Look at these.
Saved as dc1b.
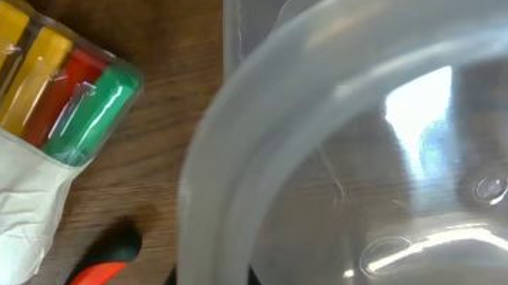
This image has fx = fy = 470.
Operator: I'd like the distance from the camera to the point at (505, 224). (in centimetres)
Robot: 18.8 cm
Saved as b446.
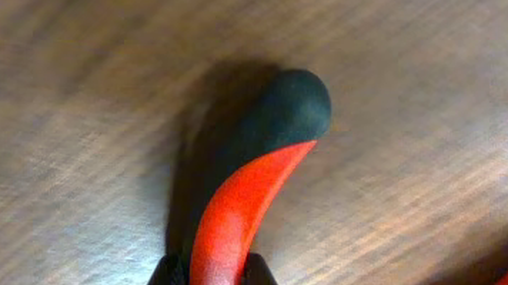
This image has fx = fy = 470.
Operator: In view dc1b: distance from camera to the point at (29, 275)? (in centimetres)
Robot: 15.1 cm
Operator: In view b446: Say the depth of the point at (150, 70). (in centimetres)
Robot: 8.1 cm
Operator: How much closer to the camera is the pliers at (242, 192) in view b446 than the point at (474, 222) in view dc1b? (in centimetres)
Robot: 10.6 cm
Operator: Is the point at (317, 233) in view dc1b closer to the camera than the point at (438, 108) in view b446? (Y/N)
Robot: N
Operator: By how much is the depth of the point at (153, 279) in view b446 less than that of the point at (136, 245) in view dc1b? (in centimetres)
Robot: 9.8 cm
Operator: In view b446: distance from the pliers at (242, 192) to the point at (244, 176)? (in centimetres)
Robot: 0.3 cm
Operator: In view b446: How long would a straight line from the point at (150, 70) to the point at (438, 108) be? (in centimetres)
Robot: 5.3 cm
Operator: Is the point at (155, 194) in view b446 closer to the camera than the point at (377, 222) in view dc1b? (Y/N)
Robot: Y
